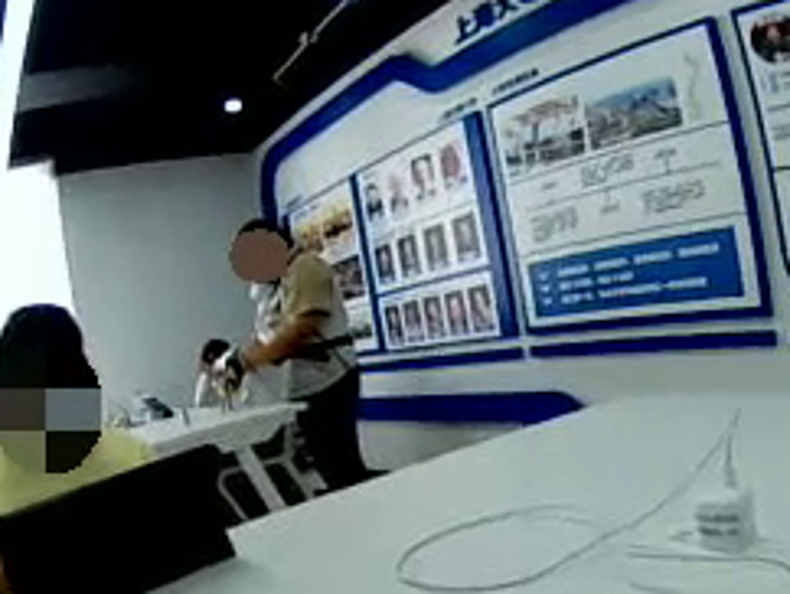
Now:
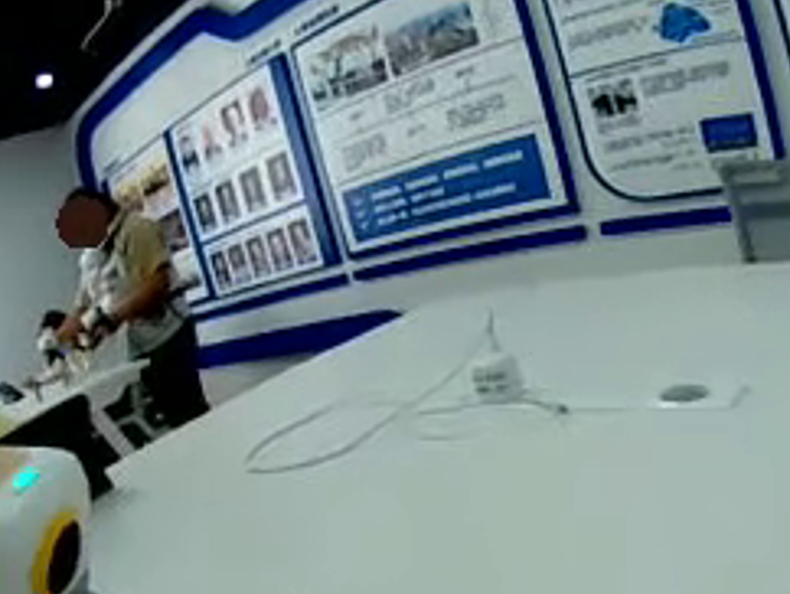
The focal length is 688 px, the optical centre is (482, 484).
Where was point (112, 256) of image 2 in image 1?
[278, 293]
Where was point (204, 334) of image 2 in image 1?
[367, 386]
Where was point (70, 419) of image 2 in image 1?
[198, 473]
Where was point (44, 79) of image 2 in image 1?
[233, 104]
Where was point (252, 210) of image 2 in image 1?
[434, 268]
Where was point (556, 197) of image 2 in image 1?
[749, 297]
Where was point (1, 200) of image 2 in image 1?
[181, 217]
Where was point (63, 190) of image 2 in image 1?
[241, 219]
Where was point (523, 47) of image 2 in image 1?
[728, 133]
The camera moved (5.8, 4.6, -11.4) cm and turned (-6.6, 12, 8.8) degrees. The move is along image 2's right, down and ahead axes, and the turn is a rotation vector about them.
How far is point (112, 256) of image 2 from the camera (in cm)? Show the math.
In image 1: (278, 293)
Lens distortion: too large to triangulate
Depth by eye ≈ 221.1 cm
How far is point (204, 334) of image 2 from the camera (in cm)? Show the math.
In image 1: (367, 386)
Lens distortion: too large to triangulate
Depth by eye ≈ 396.9 cm
